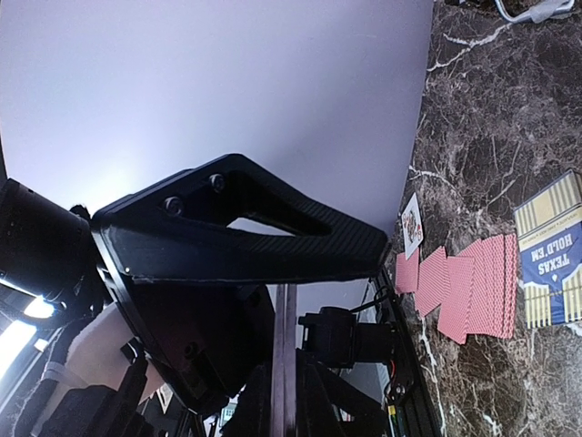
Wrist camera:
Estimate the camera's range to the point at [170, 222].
8.7 centimeters.

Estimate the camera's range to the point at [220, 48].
46.5 centimeters.

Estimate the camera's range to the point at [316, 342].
39.6 centimeters.

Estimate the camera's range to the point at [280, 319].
10.3 centimeters.

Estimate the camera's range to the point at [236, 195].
11.6 centimeters.

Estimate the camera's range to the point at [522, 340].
18.0 centimeters.

